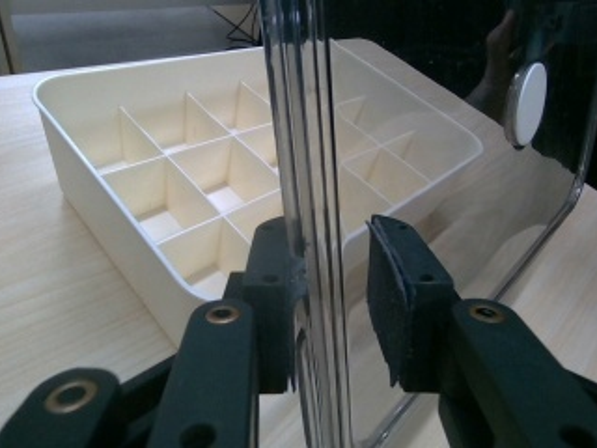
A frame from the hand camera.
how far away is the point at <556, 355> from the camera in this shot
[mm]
314mm.

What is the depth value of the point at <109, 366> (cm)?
21.8cm.

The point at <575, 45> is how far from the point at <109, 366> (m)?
0.331m.

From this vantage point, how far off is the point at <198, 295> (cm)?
17.4cm.

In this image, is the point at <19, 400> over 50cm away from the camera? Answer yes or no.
No.

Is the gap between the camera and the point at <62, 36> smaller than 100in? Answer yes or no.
Yes.

